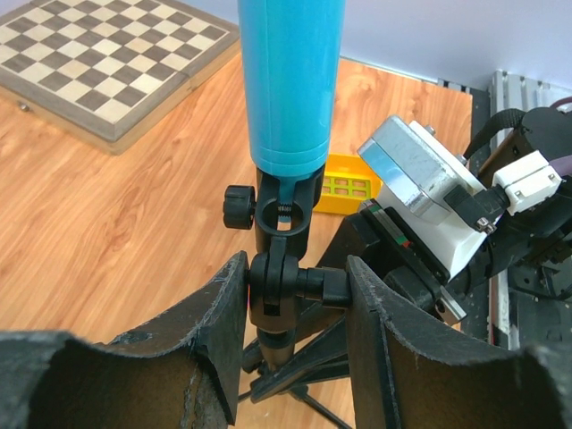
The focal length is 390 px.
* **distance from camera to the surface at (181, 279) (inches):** 15.3
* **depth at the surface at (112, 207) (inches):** 16.9
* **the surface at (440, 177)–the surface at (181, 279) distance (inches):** 11.9
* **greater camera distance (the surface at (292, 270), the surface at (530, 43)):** surface at (530, 43)
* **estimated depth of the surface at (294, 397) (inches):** 12.9
